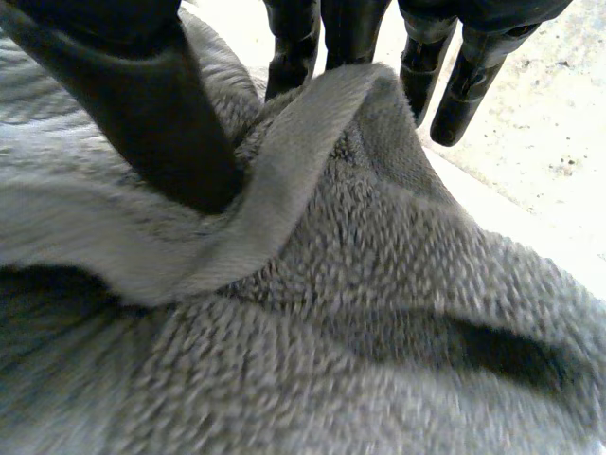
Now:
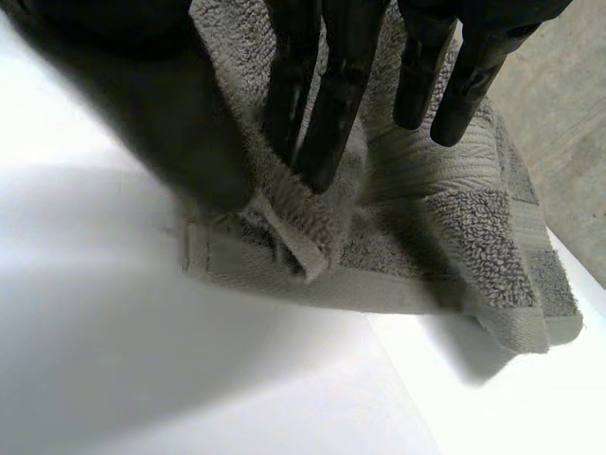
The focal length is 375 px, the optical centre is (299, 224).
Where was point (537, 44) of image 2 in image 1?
out of view
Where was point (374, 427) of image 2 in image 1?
out of view
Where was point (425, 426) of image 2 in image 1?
out of view
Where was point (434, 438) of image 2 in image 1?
out of view
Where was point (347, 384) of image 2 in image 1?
out of view
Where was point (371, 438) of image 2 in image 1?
out of view
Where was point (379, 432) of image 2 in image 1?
out of view
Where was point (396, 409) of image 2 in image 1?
out of view
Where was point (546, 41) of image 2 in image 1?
out of view
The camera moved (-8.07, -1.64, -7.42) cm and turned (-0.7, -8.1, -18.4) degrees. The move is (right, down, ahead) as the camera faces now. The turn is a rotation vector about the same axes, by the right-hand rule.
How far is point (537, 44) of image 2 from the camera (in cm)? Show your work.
In image 1: out of view, so can't triangulate
Depth by eye ≈ 59.3 cm
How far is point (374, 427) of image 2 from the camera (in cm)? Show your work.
In image 1: out of view, so can't triangulate
Depth by eye ≈ 20.9 cm
